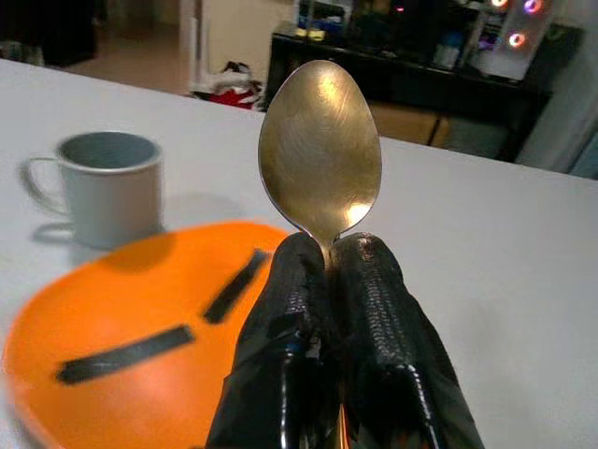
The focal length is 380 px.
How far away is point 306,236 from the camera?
96 mm

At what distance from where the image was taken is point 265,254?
13.06 inches

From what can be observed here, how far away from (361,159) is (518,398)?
251 millimetres

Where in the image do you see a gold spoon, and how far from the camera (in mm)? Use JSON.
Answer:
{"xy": [320, 154], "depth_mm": 118}

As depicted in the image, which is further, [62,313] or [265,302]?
[62,313]

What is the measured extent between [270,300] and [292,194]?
0.054 m

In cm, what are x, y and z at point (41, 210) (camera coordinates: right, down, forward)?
(-23.3, -0.8, 34.4)

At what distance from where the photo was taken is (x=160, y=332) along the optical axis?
10.08 inches

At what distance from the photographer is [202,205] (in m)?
0.400

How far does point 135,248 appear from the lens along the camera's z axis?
0.306 metres

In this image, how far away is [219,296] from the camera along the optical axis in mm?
291

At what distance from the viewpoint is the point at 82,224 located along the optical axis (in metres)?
0.299

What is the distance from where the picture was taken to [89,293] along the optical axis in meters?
0.266

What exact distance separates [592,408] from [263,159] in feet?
1.035

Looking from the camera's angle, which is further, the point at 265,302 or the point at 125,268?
the point at 125,268

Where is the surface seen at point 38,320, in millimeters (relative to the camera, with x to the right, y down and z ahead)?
(-162, 63, 236)

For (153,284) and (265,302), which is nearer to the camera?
(265,302)

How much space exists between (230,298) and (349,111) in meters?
0.205
